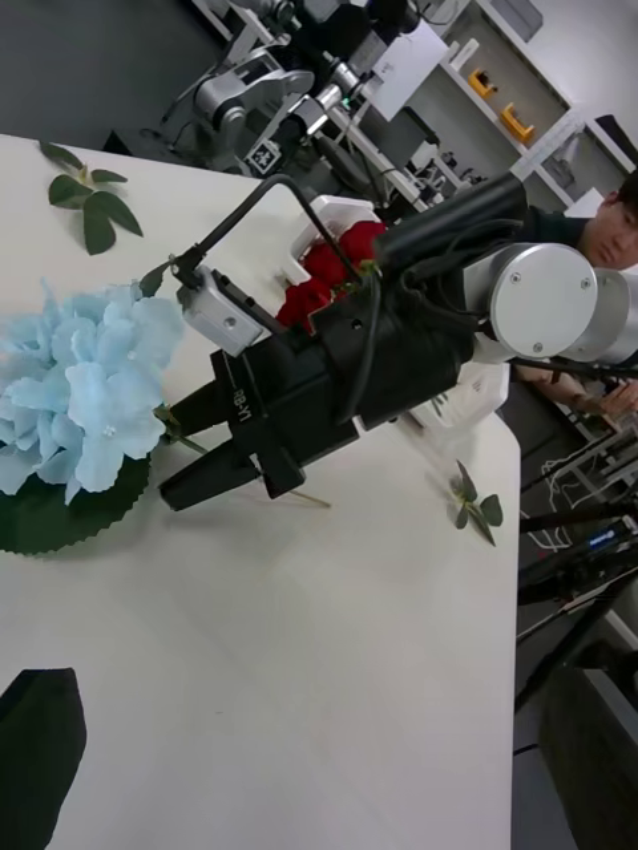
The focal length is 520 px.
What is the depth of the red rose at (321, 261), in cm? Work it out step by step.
Actual size ≈ 6.4 cm
Edges: (310, 250), (342, 282)
Apparent size = √((342 − 310)² + (282 − 250)²) = 45 px
Depth = focal length × actual size ÷ apparent size = 520 × 6.4 ÷ 45 = 74.0 cm
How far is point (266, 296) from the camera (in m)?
0.661
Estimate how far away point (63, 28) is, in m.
2.864
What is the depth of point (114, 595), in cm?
28.8
